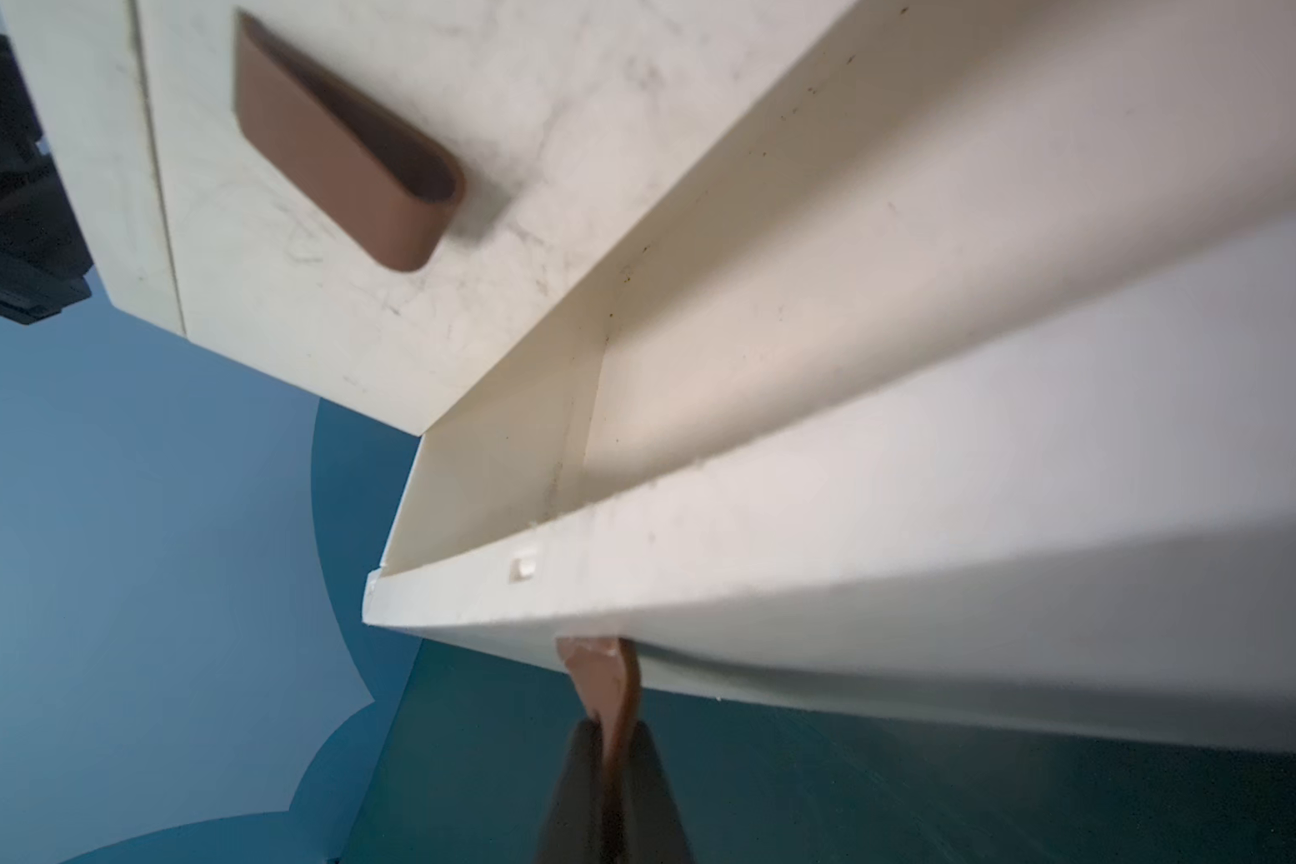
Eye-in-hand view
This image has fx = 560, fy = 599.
Q1. Am I right that the brown handle at (358, 160) is wider than 0.7 centimeters?
A1. Yes

